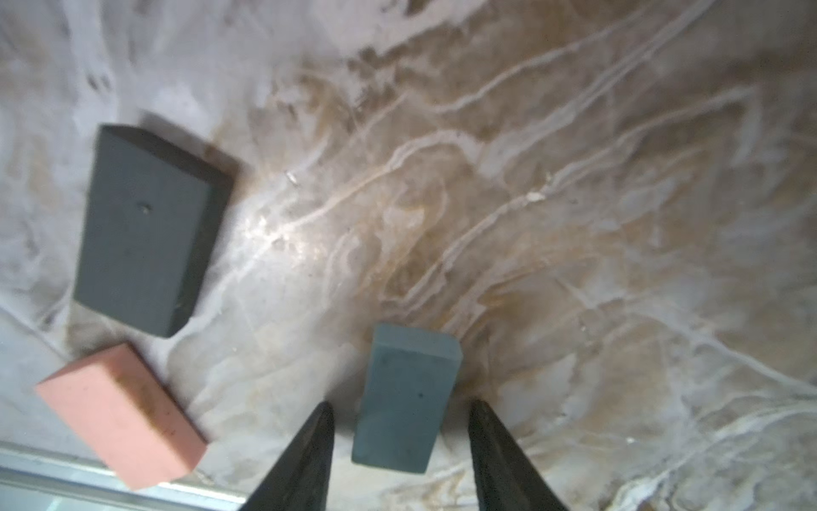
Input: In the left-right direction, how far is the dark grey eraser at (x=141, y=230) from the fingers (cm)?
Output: left by 6.1 cm
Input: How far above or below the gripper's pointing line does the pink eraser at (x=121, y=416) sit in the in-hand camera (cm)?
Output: up by 1.0 cm
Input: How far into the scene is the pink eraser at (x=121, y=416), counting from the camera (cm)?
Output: 8.5 cm
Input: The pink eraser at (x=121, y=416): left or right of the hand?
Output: left
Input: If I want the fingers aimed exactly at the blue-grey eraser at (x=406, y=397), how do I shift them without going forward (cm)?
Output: right by 0.0 cm; up by 1.7 cm
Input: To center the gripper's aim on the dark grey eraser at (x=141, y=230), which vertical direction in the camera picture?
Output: up
